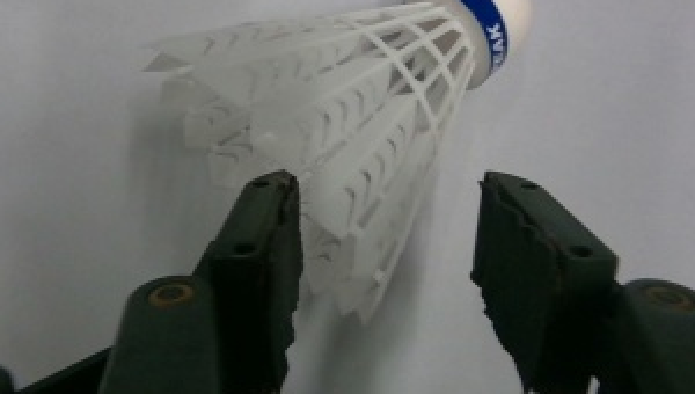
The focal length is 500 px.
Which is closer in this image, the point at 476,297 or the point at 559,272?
the point at 559,272

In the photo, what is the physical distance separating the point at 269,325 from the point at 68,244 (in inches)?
3.02

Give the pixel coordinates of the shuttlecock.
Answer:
(362, 114)

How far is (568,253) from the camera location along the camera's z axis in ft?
0.233

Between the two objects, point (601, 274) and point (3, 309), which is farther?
point (3, 309)

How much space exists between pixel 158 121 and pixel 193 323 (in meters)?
0.074

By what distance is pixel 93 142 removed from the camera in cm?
12.2

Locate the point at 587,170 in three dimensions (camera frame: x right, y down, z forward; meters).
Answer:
(0.065, -0.007, 0.137)

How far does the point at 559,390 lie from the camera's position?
7.7 centimetres

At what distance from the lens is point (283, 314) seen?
81 millimetres

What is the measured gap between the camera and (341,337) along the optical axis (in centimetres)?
13.3

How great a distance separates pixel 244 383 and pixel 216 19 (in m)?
0.088

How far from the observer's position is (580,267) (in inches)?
2.76

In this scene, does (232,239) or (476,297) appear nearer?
(232,239)

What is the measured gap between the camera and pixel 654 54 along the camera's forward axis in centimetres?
13.7

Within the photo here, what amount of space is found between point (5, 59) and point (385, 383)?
125 millimetres

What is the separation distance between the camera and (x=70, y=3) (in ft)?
0.392

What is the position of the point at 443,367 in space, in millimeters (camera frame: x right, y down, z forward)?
(26, 46, 137)
